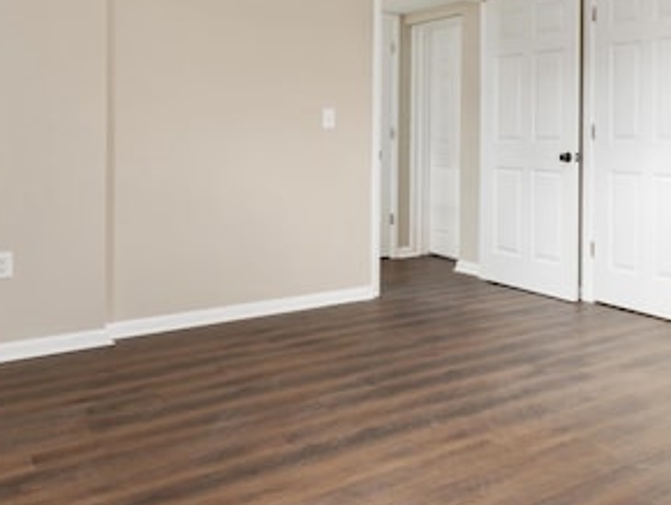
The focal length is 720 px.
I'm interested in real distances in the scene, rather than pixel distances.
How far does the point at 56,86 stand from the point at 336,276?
1963 millimetres

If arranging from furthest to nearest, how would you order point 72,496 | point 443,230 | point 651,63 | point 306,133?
point 443,230, point 306,133, point 651,63, point 72,496

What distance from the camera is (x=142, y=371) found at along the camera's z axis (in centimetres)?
370

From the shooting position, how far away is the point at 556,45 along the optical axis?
4482 mm

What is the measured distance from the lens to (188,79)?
4263mm

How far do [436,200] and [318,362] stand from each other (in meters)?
2.99

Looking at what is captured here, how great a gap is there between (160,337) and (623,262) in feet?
8.83

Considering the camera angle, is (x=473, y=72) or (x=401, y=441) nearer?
(x=401, y=441)

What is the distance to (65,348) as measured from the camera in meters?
4.11

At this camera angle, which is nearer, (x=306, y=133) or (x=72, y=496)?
(x=72, y=496)

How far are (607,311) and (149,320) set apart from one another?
2636 millimetres

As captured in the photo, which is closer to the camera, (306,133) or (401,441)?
(401,441)

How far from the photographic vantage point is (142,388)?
347 centimetres

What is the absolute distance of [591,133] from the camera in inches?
172

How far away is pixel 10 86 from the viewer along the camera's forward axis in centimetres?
380

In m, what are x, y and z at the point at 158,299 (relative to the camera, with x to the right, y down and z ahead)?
(-0.93, 0.22, 4.38)

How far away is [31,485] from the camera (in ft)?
8.58

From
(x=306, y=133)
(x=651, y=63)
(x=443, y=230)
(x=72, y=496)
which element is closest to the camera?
(x=72, y=496)

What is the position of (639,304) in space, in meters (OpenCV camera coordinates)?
(1.84, 0.32, 4.21)

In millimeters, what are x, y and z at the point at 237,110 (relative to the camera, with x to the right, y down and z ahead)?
(-559, -860, 4416)

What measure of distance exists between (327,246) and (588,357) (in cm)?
191

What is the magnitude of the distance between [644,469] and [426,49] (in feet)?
15.2

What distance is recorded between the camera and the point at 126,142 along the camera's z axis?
4.18 metres
